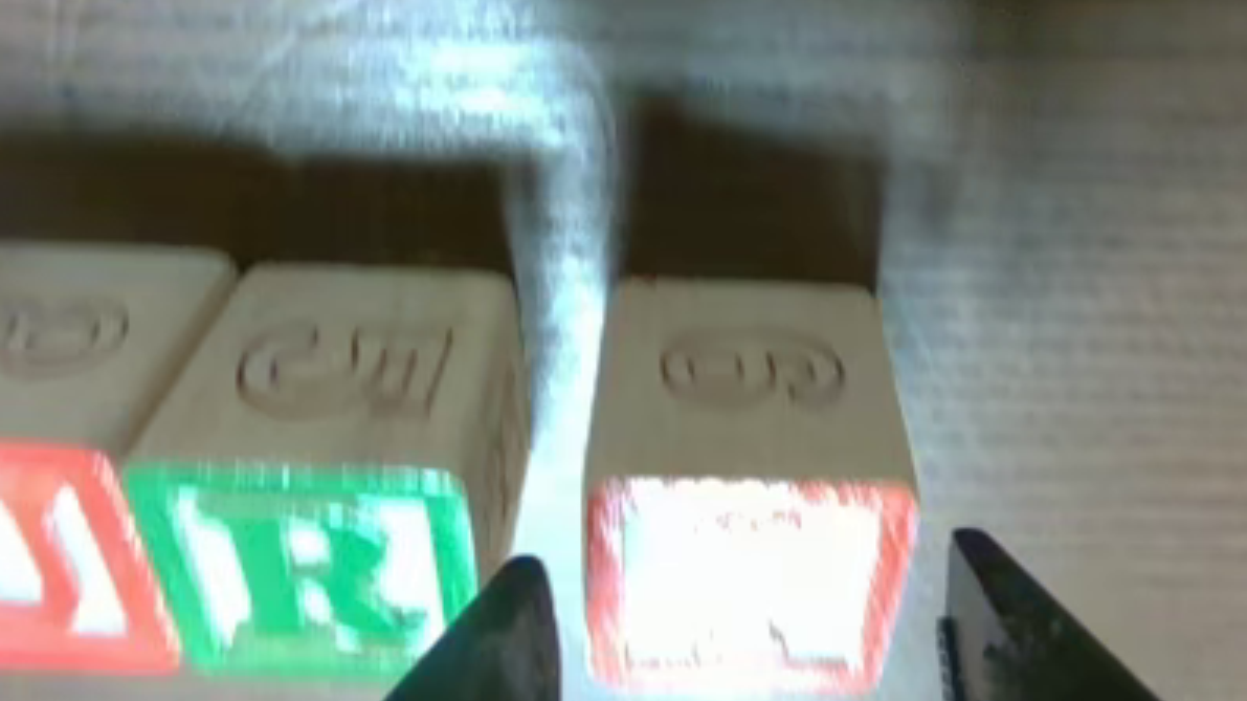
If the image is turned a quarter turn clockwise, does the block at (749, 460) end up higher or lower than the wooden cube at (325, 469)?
lower
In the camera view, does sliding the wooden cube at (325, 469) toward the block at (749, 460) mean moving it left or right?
right
